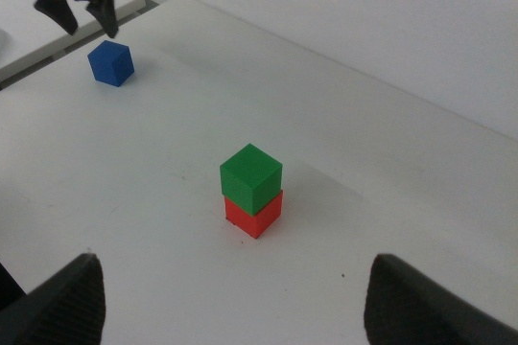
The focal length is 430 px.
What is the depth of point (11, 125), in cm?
68.8
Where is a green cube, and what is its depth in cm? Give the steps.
Pixel: (250, 172)
Opposite edges: (227, 160), (274, 196)
Size in pixels = √((274 − 227)² + (196 − 160)²) = 59 px
Real size ≈ 6.9 cm
Distance from the camera = focal length × real size ÷ size in pixels = 430 × 6.9 ÷ 59 = 50.3 cm
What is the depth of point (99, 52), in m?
0.713
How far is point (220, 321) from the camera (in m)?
0.464
